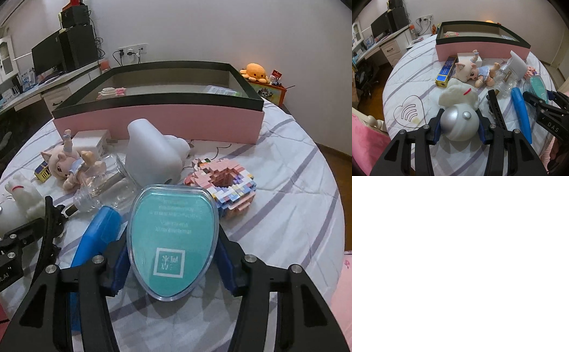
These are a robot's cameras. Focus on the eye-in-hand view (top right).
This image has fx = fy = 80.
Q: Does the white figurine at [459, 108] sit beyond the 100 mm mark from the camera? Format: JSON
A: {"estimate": false}
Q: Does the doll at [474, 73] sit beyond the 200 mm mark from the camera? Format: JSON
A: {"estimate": false}
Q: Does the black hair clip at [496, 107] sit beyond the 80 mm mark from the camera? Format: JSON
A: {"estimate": true}
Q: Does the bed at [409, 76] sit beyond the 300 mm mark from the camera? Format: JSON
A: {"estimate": false}
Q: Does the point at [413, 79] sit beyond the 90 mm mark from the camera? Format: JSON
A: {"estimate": true}
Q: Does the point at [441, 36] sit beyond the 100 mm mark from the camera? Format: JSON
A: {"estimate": true}
